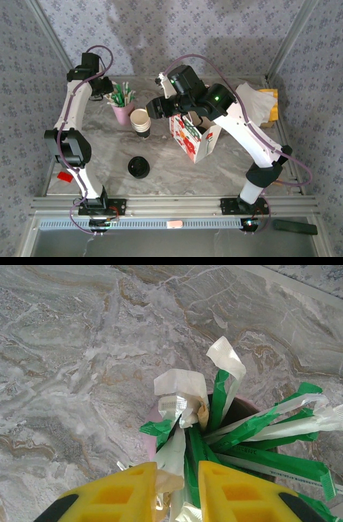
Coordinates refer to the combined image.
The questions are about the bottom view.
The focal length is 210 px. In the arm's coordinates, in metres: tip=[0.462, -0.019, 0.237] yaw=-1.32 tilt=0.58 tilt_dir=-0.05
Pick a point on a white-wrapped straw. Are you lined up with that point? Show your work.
White-wrapped straw: at (172, 460)
Spot straight below the gripper: (172, 466)
Error right in the picture ≈ 0.001 m
Error up in the picture ≈ 0.002 m
Picture right, in the arm's axes = (cos(yaw), sin(yaw)) = (cos(-1.32), sin(-1.32)) = (0.248, -0.969)
Picture up, in the arm's axes = (-sin(yaw), cos(yaw)) = (0.969, 0.248)
Move = error right × picture right + error up × picture up = 0.001 × (0.248, -0.969) + 0.002 × (0.969, 0.248) = (0.002, 0.000) m
Target = tip + move = (0.462, -0.019) + (0.002, 0.000) = (0.464, -0.019) m
Distance to move = √(0.002² + 0.000²) = 0.002 m
Lined up (within 0.02 m)? 0.002 < 0.02, so yes
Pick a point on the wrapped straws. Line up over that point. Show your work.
Wrapped straws: at (252, 426)
Spot straight below the gripper: (172, 466)
Error right in the picture ≈ 0.049 m
Error up in the picture ≈ 0.018 m
Picture right, in the arm's axes = (cos(yaw), sin(yaw)) = (cos(-1.32), sin(-1.32)) = (0.248, -0.969)
Picture up, in the arm's axes = (-sin(yaw), cos(yaw)) = (0.969, 0.248)
Move = error right × picture right + error up × picture up = 0.049 × (0.248, -0.969) + 0.018 × (0.969, 0.248) = (0.030, -0.043) m
Target = tip + move = (0.462, -0.019) + (0.030, -0.043) = (0.492, -0.062) m
Distance to move = √(0.030² + (-0.043)²) = 0.052 m
Lined up already (within 0.02 m)? 0.052 ≥ 0.02, so no
